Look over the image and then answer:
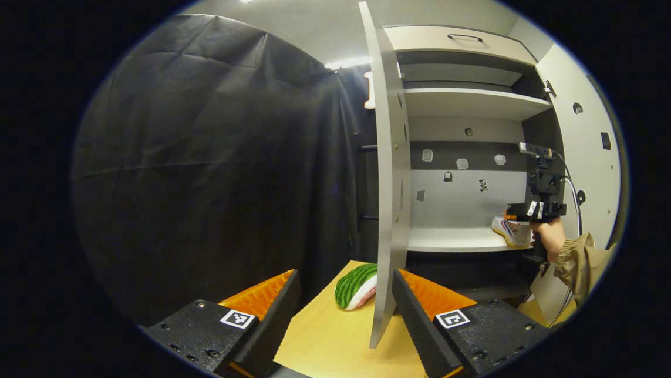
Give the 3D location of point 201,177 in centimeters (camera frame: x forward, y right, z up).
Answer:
(40.5, -35.7, 3.4)

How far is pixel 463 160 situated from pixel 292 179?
63.6 cm

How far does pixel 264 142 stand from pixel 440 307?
2.140 feet

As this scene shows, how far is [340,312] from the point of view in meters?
0.605

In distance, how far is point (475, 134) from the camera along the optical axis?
0.488 m

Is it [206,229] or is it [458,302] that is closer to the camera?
[458,302]

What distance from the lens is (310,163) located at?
82.0 centimetres

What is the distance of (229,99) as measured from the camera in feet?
1.459

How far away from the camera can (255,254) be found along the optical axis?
55.3 cm

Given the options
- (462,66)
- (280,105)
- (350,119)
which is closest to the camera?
(462,66)

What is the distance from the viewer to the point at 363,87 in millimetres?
990

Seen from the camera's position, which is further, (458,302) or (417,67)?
(417,67)

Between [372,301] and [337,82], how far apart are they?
1.372m

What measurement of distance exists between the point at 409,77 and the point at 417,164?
37.3 cm

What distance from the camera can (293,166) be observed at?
72.8cm

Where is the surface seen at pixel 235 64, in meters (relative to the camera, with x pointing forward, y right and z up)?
(0.423, -0.339, 0.465)

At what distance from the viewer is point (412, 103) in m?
0.448

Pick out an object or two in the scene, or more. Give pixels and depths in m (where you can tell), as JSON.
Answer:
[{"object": "shoe cabinet", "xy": [469, 103], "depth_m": 0.368}, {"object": "sleeve", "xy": [579, 261]}, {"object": "white shoe", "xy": [513, 232]}, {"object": "handle", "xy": [464, 36]}, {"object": "green-and-white shoe", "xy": [356, 285], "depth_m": 0.619}, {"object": "wooden table", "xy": [329, 347]}]
